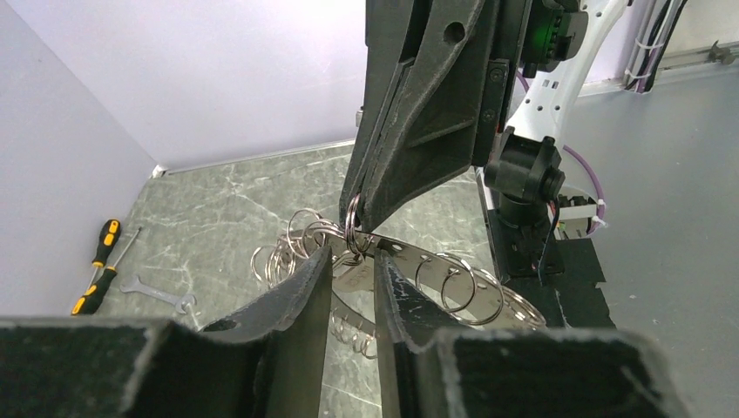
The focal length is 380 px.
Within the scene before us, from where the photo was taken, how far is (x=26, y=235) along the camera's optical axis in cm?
59.7

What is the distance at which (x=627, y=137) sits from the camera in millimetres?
596

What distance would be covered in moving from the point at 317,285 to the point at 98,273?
760 mm

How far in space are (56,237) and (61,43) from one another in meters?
0.344

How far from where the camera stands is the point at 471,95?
165 mm

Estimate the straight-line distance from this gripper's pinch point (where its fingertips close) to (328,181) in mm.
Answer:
559

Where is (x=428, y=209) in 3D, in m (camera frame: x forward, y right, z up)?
(0.603, 0.096, 0.003)

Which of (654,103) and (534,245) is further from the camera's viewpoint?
(654,103)

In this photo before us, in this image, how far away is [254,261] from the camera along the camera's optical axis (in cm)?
62.2

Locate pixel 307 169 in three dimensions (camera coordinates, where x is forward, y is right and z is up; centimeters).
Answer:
(73.5, -12.0, 8.2)

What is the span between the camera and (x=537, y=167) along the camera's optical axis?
1.395 feet

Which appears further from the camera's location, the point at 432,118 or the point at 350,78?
the point at 350,78

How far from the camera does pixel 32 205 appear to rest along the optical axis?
610 mm

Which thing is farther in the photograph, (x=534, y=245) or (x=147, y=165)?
(x=147, y=165)

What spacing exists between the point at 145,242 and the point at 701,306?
857mm

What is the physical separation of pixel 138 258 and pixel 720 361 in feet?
2.789

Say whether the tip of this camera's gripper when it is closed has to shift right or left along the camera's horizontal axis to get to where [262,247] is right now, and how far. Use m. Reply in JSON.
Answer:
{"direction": "left", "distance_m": 0.171}

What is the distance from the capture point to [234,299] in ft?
1.916

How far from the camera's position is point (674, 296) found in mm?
434

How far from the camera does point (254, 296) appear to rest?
0.579 metres

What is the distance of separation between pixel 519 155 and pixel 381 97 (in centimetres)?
33.9

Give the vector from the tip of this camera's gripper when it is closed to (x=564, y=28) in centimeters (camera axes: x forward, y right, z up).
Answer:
(11.1, 14.3, 14.5)

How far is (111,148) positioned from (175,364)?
904 millimetres

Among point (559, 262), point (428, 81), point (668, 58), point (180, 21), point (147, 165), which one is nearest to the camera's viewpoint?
point (428, 81)

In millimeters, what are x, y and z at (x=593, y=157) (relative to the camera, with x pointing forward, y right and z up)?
(585, 353, 85)

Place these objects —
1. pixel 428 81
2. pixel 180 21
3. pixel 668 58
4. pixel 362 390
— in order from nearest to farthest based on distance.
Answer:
pixel 428 81 < pixel 362 390 < pixel 180 21 < pixel 668 58

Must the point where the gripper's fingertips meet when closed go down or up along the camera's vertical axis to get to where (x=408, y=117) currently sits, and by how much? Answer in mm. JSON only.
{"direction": "up", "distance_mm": 52}
